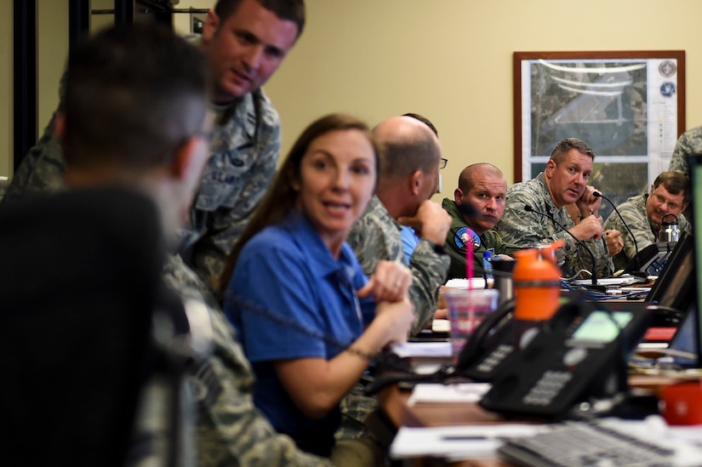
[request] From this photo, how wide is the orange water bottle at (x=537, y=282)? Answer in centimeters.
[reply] 8.3 centimeters
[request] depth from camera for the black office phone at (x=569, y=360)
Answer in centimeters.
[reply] 223.8 centimeters
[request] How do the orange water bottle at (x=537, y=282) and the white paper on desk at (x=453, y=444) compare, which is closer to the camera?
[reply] the white paper on desk
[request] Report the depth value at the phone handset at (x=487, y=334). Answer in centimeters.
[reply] 252.7 centimeters
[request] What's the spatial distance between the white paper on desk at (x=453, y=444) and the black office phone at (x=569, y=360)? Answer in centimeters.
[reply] 27.4 centimeters
